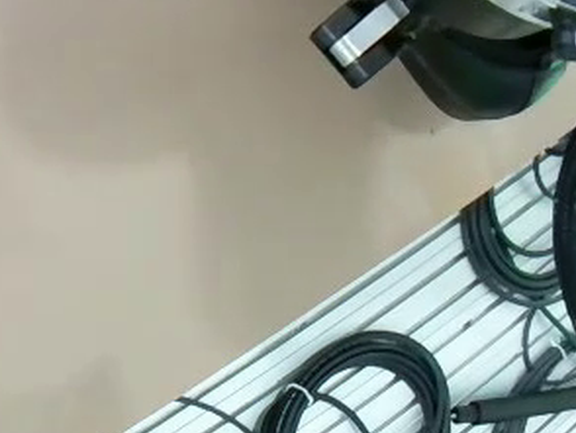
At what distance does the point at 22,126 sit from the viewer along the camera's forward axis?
34.1 cm

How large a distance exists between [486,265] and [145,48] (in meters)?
0.39

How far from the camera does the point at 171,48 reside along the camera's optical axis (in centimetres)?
37.0

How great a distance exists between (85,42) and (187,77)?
58mm

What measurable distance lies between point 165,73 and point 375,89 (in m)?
0.13

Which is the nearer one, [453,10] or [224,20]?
[453,10]

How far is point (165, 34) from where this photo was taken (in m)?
0.37

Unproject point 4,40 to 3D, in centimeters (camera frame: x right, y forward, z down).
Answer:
(-14.2, 33.6, -9.4)

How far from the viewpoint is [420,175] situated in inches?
17.01

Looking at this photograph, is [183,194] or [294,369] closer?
[183,194]

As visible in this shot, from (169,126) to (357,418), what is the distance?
320 mm

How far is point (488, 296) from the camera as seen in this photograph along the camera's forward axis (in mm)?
635

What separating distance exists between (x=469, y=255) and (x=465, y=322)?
60 mm

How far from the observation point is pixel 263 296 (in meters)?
0.40

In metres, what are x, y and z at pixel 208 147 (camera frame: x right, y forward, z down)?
(-0.042, 0.380, -0.037)

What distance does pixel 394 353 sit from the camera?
0.58 meters

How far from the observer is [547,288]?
650 millimetres

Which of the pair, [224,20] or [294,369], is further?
[294,369]

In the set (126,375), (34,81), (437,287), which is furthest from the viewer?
(437,287)

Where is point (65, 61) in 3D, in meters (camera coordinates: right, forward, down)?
(-0.112, 0.348, -0.082)

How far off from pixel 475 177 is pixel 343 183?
9.6 cm

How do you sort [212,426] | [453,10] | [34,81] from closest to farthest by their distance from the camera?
[453,10] → [34,81] → [212,426]

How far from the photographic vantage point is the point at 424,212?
43.4 centimetres
